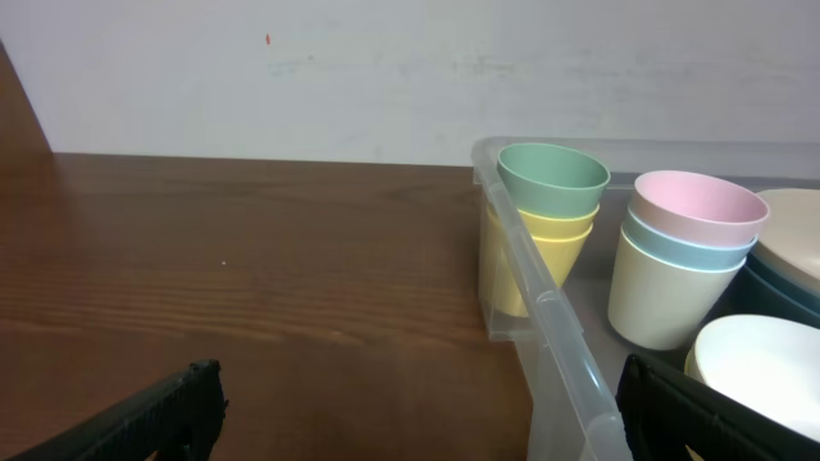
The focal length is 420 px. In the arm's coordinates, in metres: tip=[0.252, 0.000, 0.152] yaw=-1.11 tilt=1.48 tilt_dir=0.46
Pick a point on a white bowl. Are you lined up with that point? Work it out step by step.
White bowl: at (756, 351)
Spot straight below the gripper: below the picture
Gap right in the picture: about 0.208 m
Gap up in the picture: about 0.107 m
Picture right, in the arm's axes = (cos(yaw), sin(yaw)) = (cos(-1.11), sin(-1.11)) = (0.445, -0.896)
Picture up, in the arm's axes = (-sin(yaw), cos(yaw)) = (0.896, 0.445)
Move = gap right * picture right + gap up * picture up = 0.208 * (0.445, -0.896) + 0.107 * (0.896, 0.445) = (0.188, -0.139) m
Target = tip + move = (0.252, 0.000) + (0.188, -0.139) = (0.440, -0.139) m
Distance to move = sqrt(0.188^2 + (-0.139)^2) = 0.234 m
Lined up (within 0.02 m)? 0.234 >= 0.02, so no
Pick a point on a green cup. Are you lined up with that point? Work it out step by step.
Green cup: at (536, 167)
Spot straight below the gripper: below the picture
Gap right in the picture: about 0.095 m
Gap up in the picture: about 0.231 m
Picture right, in the arm's axes = (cos(yaw), sin(yaw)) = (cos(-1.11), sin(-1.11)) = (0.445, -0.896)
Picture up, in the arm's axes = (-sin(yaw), cos(yaw)) = (0.896, 0.445)
Move = gap right * picture right + gap up * picture up = 0.095 * (0.445, -0.896) + 0.231 * (0.896, 0.445) = (0.249, 0.018) m
Target = tip + move = (0.252, 0.000) + (0.249, 0.018) = (0.501, 0.018) m
Distance to move = sqrt(0.249^2 + 0.018^2) = 0.250 m
Lined up (within 0.02 m)? 0.250 >= 0.02, so no
